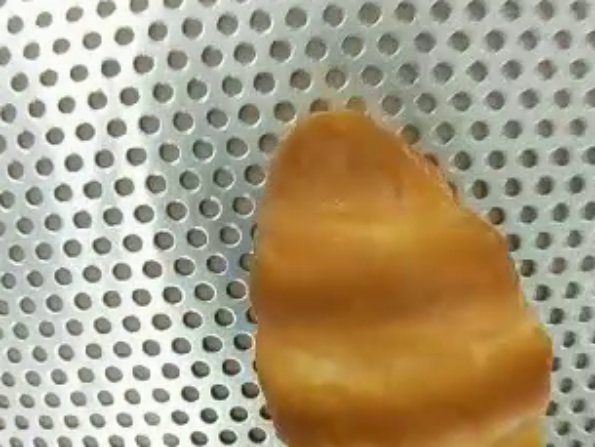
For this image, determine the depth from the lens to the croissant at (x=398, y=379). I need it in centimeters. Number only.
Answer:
10.7
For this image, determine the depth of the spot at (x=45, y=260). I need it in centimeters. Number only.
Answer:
17.4
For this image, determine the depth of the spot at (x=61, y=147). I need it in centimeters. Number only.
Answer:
16.6
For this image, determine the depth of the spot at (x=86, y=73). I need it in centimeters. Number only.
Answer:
16.2
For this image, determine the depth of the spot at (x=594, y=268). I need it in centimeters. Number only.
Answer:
16.8
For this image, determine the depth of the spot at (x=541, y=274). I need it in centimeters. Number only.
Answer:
16.9
